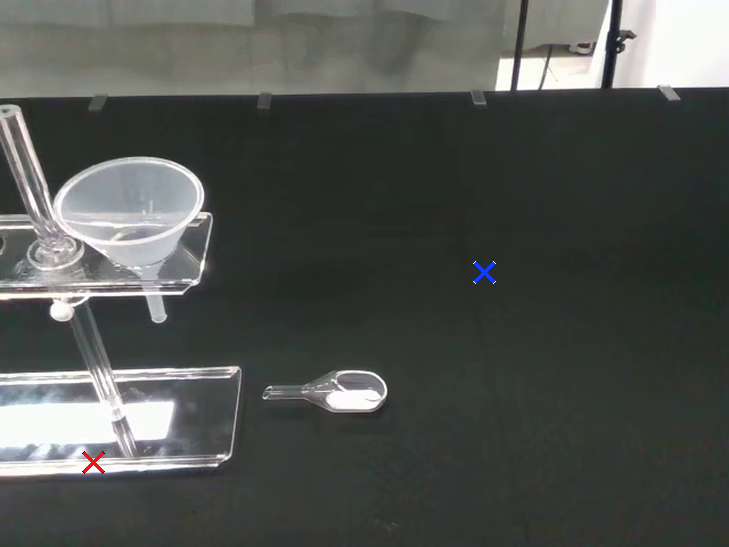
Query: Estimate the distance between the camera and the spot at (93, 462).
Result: Roughly 55.2 cm from the viewpoint.
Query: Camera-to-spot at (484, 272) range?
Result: 72.7 cm or so.
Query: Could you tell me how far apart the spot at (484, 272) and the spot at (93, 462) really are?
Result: 40.9 cm or so.
